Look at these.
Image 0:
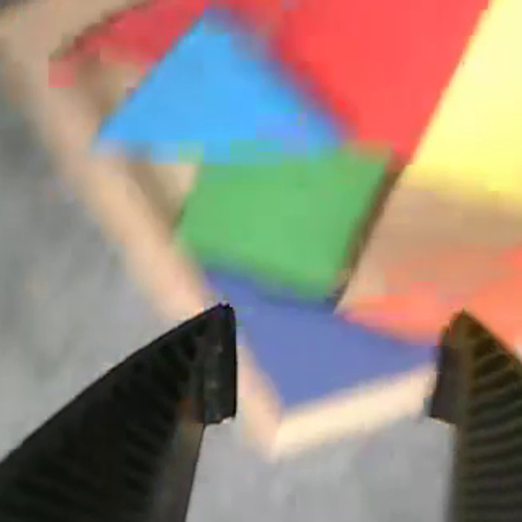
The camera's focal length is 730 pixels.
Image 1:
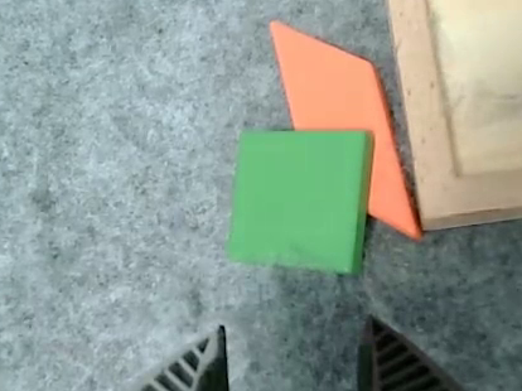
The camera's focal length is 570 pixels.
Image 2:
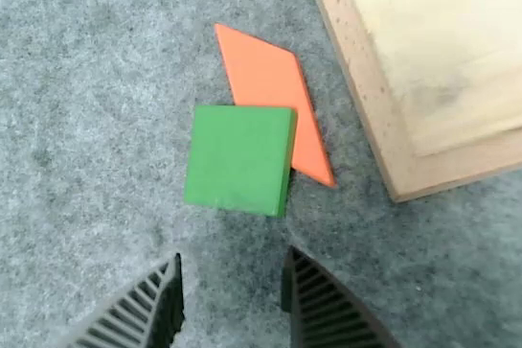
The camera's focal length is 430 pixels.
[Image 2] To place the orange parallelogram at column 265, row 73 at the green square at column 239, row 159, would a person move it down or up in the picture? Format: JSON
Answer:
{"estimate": "down"}
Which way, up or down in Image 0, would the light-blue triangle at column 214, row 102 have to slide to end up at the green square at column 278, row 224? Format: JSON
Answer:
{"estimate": "down"}
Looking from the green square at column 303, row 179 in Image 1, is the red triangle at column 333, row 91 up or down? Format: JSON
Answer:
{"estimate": "up"}
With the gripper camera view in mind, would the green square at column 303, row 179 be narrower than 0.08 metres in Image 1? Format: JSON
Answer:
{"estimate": true}
